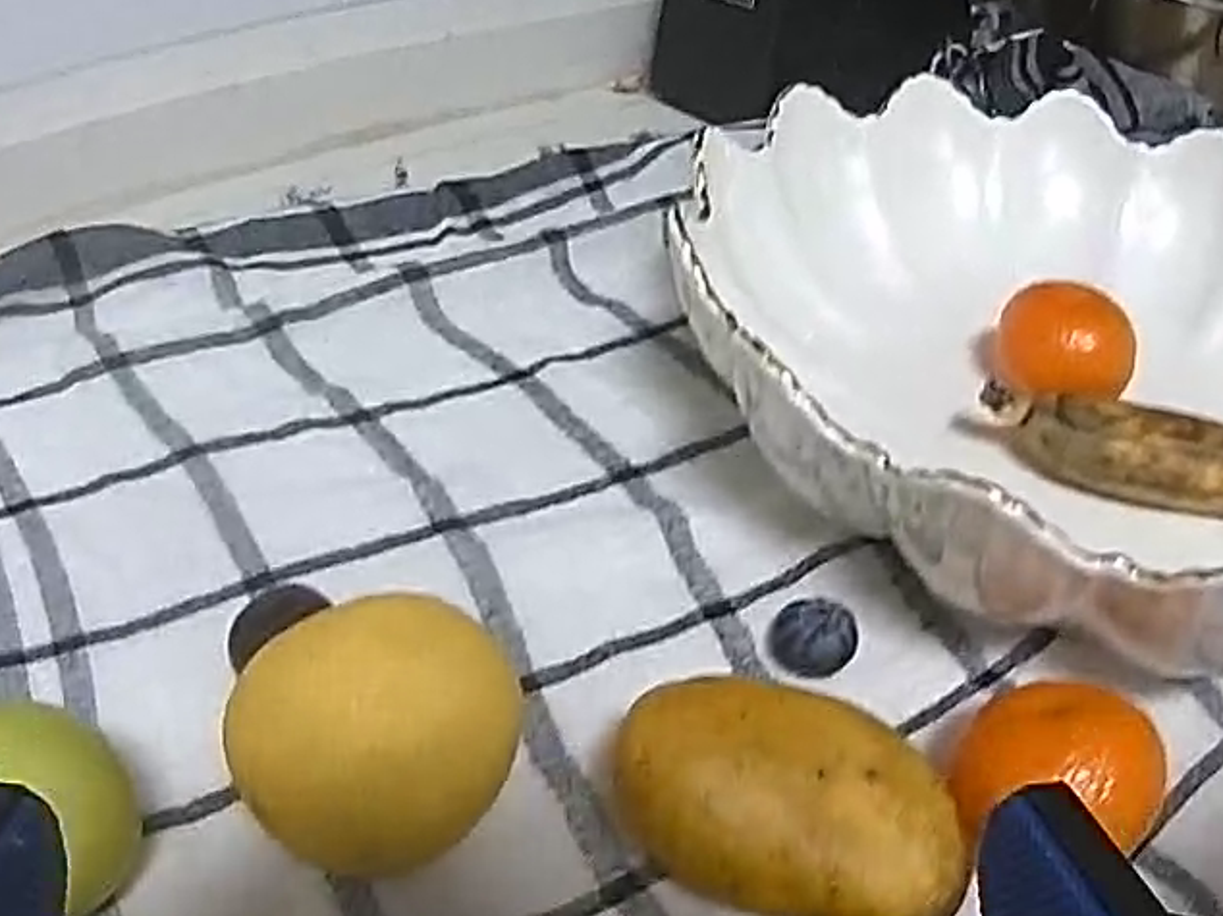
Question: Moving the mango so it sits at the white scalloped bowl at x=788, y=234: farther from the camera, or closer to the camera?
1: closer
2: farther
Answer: 2

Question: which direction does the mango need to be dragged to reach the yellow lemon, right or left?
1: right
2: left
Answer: 2

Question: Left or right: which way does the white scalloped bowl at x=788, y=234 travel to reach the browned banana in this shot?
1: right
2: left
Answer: 1

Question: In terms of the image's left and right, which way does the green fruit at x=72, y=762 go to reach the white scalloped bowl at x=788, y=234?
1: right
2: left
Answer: 1

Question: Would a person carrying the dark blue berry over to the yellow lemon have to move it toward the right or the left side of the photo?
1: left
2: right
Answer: 1

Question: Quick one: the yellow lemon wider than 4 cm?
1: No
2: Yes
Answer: 2

